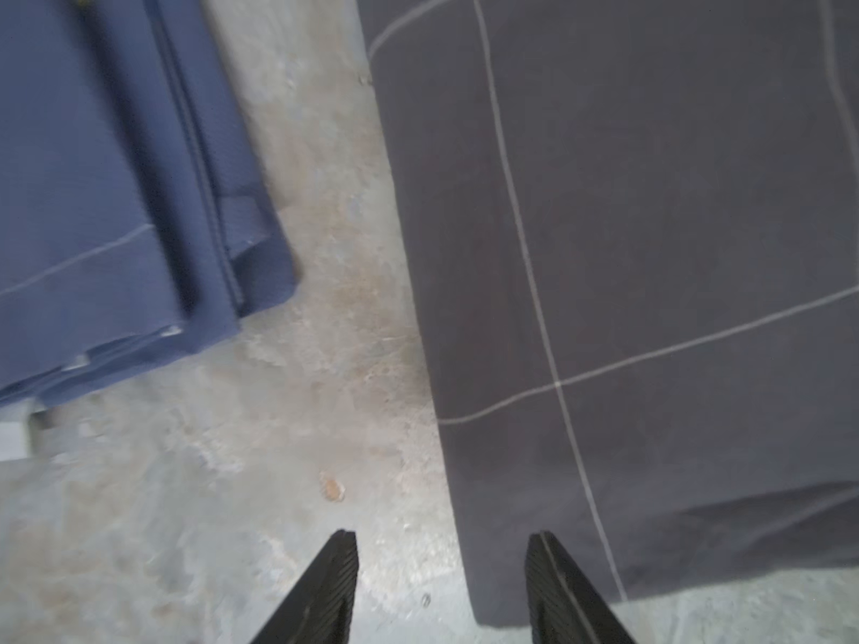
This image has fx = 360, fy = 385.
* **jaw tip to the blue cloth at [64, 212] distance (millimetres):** 156
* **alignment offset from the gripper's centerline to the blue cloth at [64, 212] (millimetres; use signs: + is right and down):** (-127, -68)
